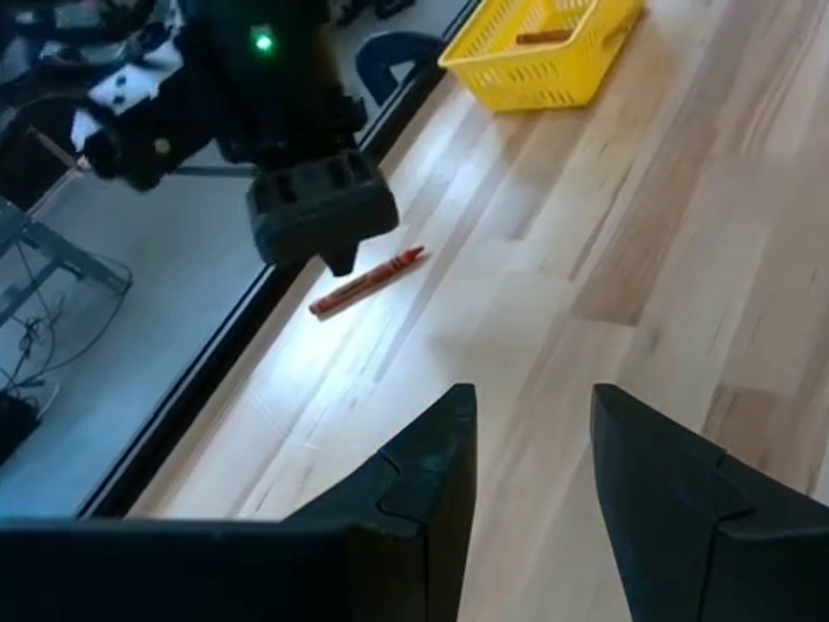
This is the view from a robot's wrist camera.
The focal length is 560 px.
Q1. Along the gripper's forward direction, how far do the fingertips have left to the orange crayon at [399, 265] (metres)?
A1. 0.270 m

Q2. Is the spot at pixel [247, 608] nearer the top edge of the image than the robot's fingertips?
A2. no

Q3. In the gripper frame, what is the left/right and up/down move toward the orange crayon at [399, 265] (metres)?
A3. left: 0.071 m; down: 0.042 m

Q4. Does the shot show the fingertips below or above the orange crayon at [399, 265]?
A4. below

